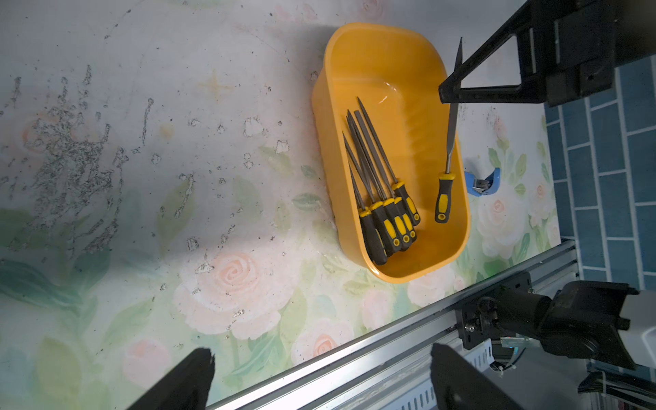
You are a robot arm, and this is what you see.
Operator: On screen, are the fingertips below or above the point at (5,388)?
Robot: The fingertips appear above the point at (5,388) in the 2D image.
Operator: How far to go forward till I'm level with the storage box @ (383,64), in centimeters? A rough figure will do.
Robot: It's 26cm.
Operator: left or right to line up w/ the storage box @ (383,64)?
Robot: Should be right.
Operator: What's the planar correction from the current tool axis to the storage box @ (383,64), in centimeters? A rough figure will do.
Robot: It's 7cm right and 12cm up in the gripper's frame.
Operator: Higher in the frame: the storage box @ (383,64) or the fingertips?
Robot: The storage box @ (383,64) is higher in the frame.
